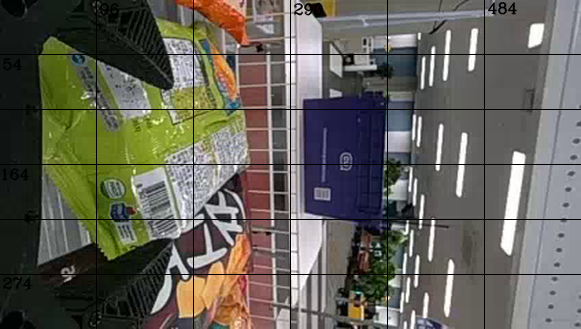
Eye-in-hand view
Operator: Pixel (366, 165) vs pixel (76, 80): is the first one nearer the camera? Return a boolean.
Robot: False
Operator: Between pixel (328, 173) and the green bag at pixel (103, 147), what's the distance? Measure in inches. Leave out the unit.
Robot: 43.4
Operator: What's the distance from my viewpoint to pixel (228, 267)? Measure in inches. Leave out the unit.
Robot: 11.0
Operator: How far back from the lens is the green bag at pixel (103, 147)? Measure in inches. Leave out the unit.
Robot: 6.8
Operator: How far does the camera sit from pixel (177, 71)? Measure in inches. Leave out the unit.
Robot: 8.3
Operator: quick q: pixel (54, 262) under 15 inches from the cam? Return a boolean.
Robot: True
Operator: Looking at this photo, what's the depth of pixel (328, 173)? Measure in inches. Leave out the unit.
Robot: 48.8
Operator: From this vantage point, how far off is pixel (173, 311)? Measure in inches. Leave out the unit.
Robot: 8.5
